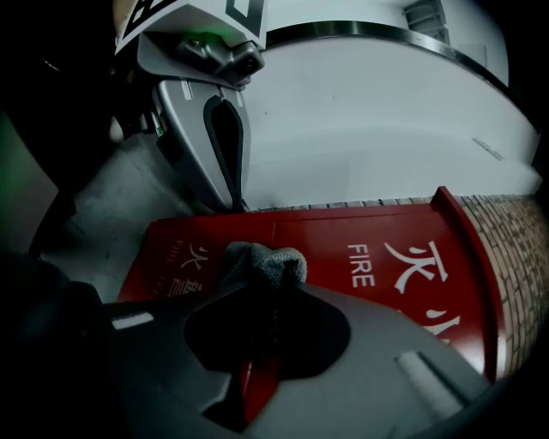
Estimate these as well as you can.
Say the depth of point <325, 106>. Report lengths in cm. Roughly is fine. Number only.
32
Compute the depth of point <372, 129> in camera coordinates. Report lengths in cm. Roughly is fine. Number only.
30
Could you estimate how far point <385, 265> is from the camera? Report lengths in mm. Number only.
87
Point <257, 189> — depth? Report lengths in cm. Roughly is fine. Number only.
43
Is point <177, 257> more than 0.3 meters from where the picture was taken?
no
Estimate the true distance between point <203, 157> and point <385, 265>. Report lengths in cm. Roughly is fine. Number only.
16
